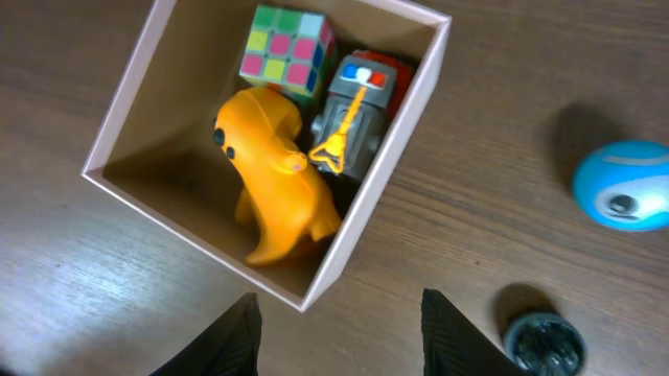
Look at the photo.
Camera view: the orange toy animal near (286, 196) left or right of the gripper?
left
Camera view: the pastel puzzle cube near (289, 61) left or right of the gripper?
left
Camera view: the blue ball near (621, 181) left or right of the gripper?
right
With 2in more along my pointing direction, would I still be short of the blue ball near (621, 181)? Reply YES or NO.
YES.
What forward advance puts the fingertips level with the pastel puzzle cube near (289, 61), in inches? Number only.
8.0
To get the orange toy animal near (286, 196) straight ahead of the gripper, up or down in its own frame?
down
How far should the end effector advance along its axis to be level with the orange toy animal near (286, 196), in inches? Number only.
5.6
